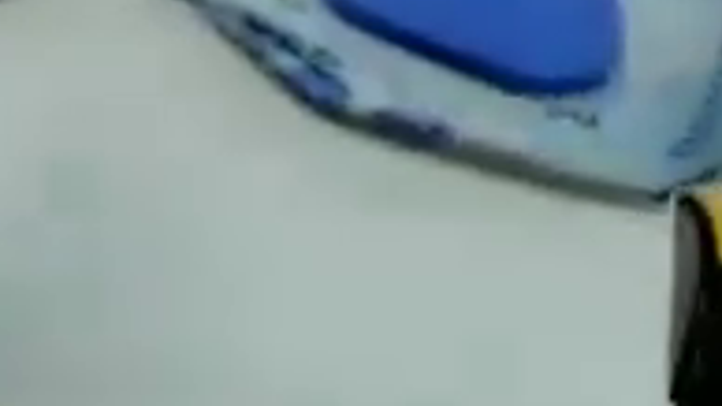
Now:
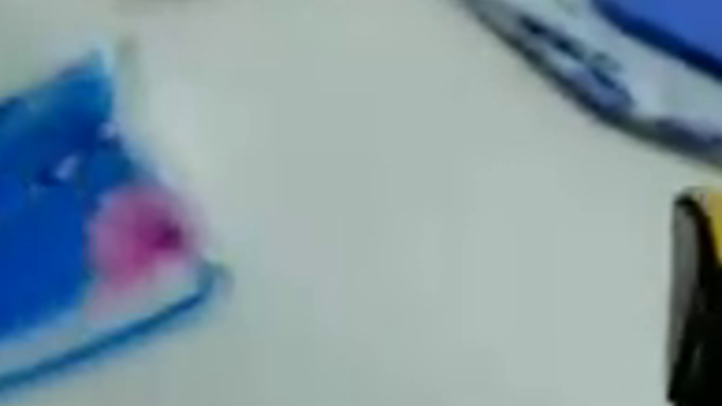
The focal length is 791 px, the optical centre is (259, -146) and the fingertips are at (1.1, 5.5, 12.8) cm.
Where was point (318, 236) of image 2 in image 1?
[38, 239]
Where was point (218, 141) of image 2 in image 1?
out of view
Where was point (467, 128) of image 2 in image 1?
[185, 129]
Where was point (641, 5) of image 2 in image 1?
out of view
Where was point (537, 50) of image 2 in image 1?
[260, 49]
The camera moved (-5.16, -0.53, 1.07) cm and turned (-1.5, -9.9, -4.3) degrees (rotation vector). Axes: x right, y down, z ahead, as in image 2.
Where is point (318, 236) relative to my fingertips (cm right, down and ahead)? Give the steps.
Same point in image 1: (38, 239)
Lens distortion: too large to triangulate
Depth ≈ 20.0 cm
Right of the camera ≈ 1.6 cm
Down from the camera ≈ 10.6 cm
From the fingertips = (right, down, depth) − fingertips = (1.6, 10.6, 20.0) − (1.1, 5.5, 12.8) = (0.5, 5.1, 7.2) cm
Between the fingers? no
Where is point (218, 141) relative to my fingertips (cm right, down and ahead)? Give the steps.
Same point in image 1: out of view, so can't triangulate
Depth ≈ 23.8 cm
Right of the camera ≈ -1.3 cm
Down from the camera ≈ 9.1 cm
From the fingertips = (right, down, depth) − fingertips = (-1.3, 9.1, 23.8) − (1.1, 5.5, 12.8) = (-2.4, 3.6, 11.0) cm
Between the fingers? no
